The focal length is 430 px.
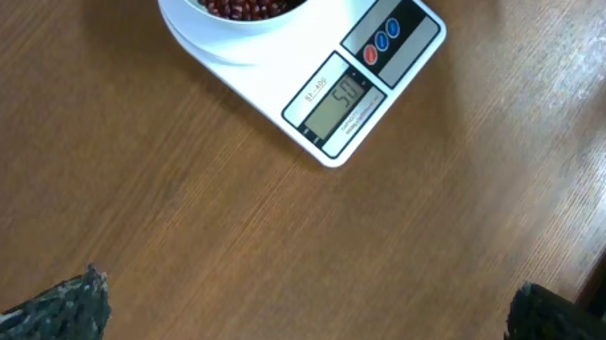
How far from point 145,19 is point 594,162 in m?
0.396

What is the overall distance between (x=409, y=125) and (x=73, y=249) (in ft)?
0.935

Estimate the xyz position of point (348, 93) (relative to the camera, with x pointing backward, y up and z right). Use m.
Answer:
(-0.336, 0.060, 0.036)

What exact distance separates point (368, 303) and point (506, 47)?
0.244 meters

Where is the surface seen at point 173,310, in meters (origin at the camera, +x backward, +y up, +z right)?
(-0.340, -0.108, -0.100)

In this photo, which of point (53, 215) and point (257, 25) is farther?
point (53, 215)

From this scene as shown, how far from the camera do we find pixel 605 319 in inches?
12.91

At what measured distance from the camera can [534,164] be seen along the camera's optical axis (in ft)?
1.154

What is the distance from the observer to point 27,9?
0.359 m

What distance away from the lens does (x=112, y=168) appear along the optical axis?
349mm

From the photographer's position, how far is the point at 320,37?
33.3cm

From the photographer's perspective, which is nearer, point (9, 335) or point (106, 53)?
point (9, 335)

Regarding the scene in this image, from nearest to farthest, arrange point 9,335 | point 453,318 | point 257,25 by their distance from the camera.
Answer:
point 9,335
point 257,25
point 453,318

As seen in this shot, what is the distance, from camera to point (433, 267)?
0.344 m

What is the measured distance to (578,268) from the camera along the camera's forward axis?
0.346 metres

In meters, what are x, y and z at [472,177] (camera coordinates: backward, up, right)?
(-0.350, -0.006, 0.139)

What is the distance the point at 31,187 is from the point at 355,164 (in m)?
0.259

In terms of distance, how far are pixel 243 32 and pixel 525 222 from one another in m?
0.267

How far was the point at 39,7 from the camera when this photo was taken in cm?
36.0

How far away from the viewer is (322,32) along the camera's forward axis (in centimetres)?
33.1

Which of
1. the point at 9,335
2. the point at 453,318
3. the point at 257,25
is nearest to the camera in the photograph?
the point at 9,335

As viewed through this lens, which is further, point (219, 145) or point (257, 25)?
point (219, 145)

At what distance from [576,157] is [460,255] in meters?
0.130
